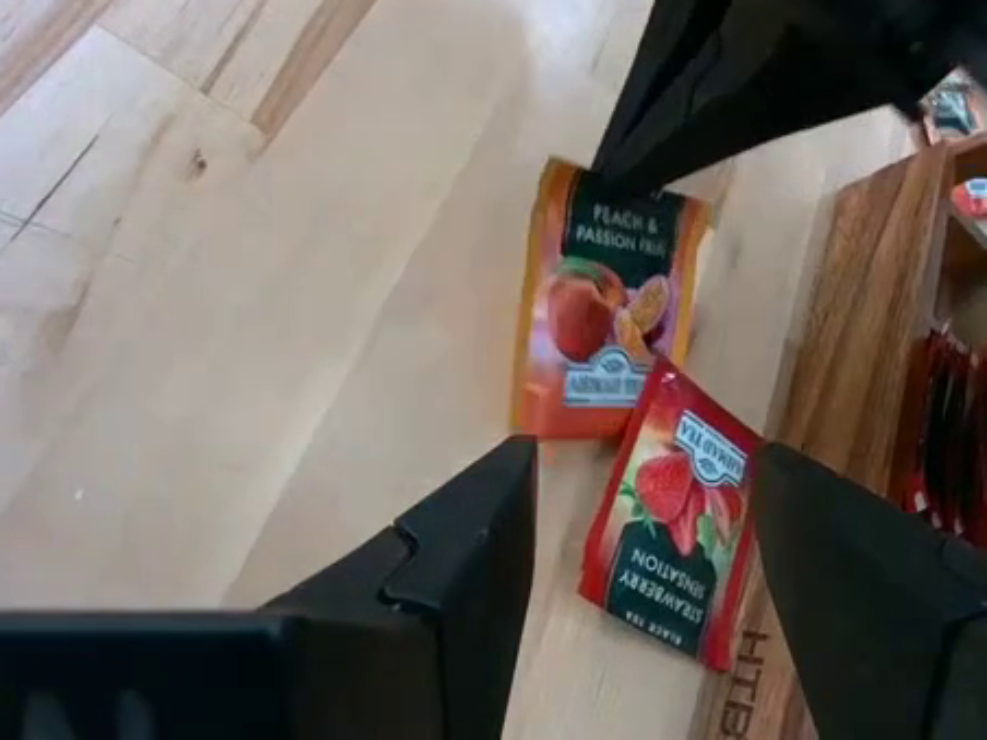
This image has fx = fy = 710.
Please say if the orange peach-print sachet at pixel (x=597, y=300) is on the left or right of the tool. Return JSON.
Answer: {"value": "left"}
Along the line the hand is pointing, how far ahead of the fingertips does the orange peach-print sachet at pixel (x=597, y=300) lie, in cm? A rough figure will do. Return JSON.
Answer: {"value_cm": 11}
